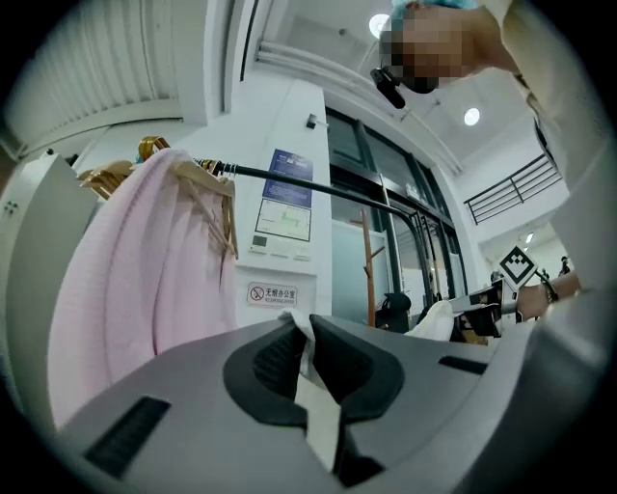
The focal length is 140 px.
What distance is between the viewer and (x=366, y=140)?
7.055 ft

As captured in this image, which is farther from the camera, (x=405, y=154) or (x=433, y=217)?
(x=405, y=154)

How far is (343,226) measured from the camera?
4.847 ft

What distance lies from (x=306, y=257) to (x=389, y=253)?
118.9 cm

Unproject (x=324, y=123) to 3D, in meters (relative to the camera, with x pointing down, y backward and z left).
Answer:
(-1.338, -1.330, -0.185)

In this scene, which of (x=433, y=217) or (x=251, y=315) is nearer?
(x=251, y=315)

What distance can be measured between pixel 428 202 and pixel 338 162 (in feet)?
7.787

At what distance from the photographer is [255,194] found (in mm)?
781

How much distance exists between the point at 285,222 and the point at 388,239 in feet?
4.209

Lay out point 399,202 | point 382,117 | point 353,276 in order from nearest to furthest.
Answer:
point 353,276 → point 399,202 → point 382,117

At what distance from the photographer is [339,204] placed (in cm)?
166.1

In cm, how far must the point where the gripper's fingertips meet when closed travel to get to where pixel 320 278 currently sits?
67.7

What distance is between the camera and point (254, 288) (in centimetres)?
66.1

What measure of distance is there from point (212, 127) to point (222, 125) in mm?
80

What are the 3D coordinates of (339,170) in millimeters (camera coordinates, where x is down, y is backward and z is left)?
(-845, -1518, -363)

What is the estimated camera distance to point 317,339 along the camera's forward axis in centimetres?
9.4

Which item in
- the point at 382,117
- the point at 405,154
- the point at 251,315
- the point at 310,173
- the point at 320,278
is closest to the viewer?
the point at 251,315

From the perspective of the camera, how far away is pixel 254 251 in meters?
0.690

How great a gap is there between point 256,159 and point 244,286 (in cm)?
80.0

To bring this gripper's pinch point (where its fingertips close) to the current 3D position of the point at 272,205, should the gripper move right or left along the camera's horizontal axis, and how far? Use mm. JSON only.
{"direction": "left", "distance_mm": 207}

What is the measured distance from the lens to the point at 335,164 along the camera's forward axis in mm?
1475

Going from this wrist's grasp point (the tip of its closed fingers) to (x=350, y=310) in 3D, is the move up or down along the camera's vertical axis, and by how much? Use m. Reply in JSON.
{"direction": "down", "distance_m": 0.562}

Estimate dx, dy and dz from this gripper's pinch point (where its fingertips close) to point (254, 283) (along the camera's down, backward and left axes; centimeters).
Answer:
(13.2, -55.8, 26.7)

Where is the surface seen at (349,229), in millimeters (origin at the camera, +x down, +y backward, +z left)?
(-167, -1493, -440)

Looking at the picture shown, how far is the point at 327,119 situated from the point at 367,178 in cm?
193.6

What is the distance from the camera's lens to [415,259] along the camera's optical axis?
177.9 cm

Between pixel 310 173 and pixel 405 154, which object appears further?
pixel 405 154
